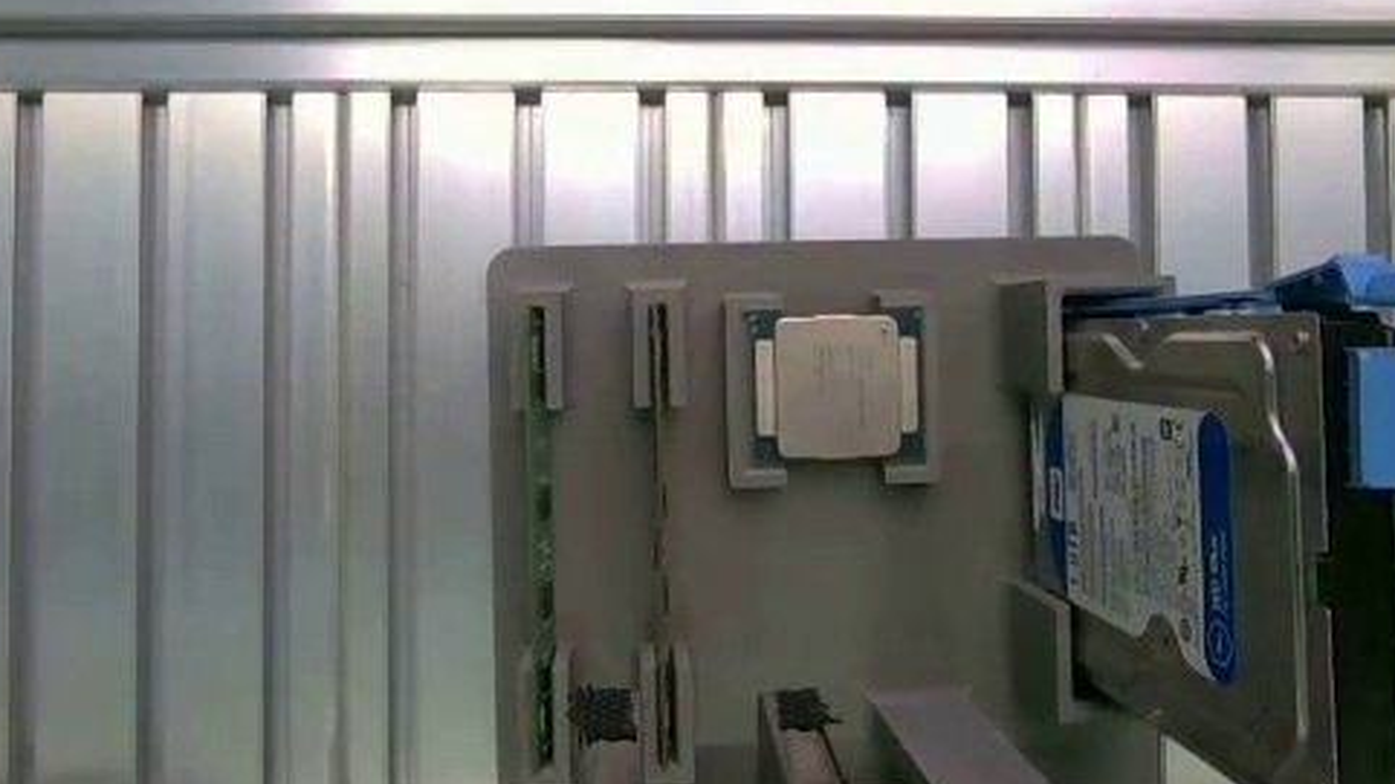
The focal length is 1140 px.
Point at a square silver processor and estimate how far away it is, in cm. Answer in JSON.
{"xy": [832, 360], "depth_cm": 34.4}
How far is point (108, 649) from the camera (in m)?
0.355
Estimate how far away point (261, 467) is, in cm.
36.0
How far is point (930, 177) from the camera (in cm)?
36.8
